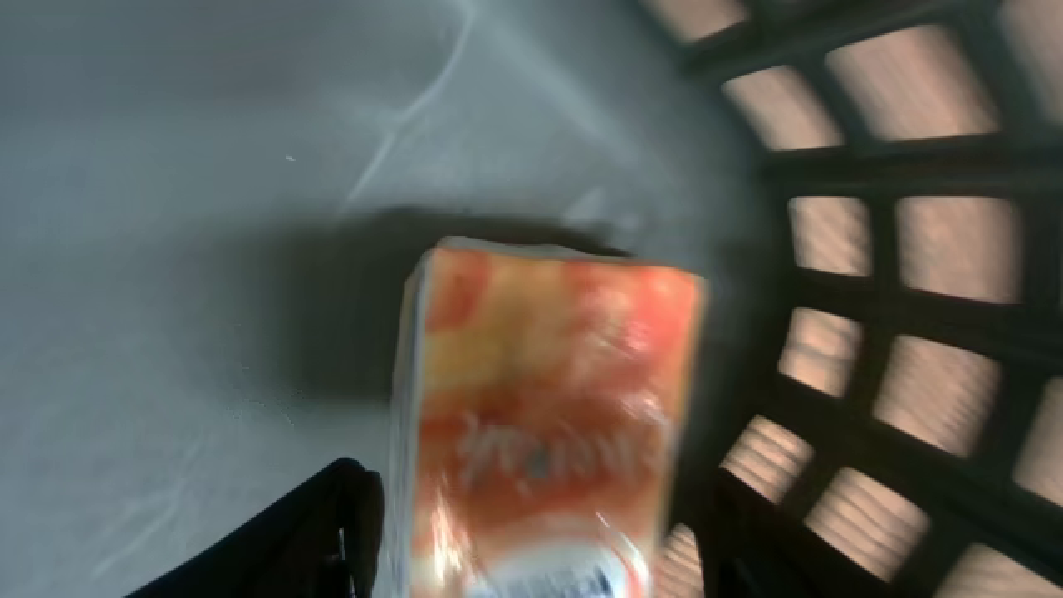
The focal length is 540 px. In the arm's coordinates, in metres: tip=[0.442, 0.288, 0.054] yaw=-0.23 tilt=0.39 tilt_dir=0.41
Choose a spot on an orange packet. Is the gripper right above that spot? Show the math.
Orange packet: pixel (552, 338)
Spot straight below the gripper: (529, 491)
Offset right in the picture ≈ 0.004 m
Offset up in the picture ≈ 0.028 m
Picture right, in the arm's axes = (cos(yaw), sin(yaw)) = (cos(-0.23), sin(-0.23)) = (0.974, -0.228)
Picture up, in the arm's axes = (-sin(yaw), cos(yaw)) = (0.228, 0.974)
Move = offset right * picture right + offset up * picture up = 0.004 * (0.974, -0.228) + 0.028 * (0.228, 0.974) = (0.010, 0.026) m
New position = tip + move = (0.442, 0.288) + (0.010, 0.026) = (0.452, 0.314) m
Length of the move = sqrt(0.010^2 + 0.026^2) = 0.028 m
Lined up (within 0.02 m)? 0.028 >= 0.02, so no
